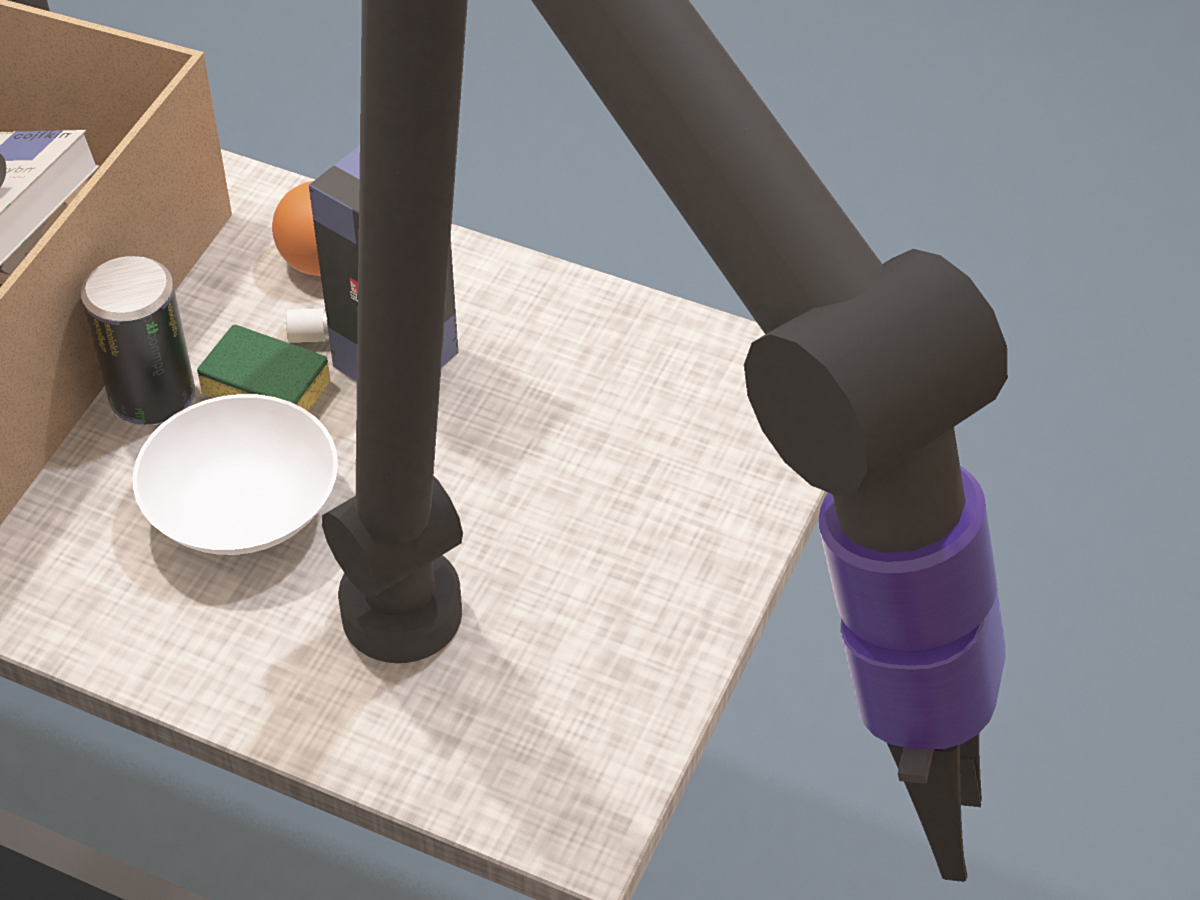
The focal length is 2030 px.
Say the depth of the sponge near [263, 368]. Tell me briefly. I'd estimate 1.55 metres.
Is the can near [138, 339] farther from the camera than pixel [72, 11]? No
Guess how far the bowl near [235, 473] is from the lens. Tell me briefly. Approximately 1.51 metres.
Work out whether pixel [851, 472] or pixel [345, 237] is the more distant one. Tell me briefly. Pixel [345, 237] is deeper.
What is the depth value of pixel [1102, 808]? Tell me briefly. 2.17 metres from the camera.
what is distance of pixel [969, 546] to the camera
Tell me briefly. Around 0.77 metres.
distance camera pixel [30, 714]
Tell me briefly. About 2.24 metres.
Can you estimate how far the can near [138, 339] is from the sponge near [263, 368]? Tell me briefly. Close to 0.11 metres.
